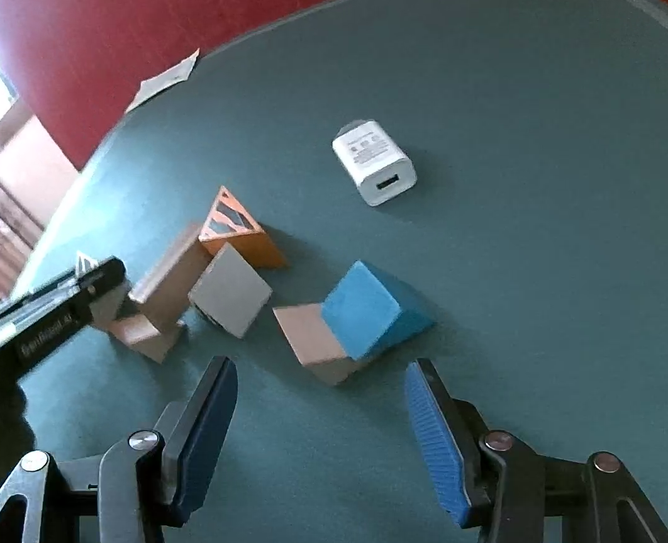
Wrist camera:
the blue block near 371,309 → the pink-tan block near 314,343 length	2.4 cm
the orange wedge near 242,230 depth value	17.4 cm
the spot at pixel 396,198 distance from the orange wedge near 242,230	7.8 cm
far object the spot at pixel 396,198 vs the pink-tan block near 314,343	The spot at pixel 396,198
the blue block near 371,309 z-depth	13.6 cm
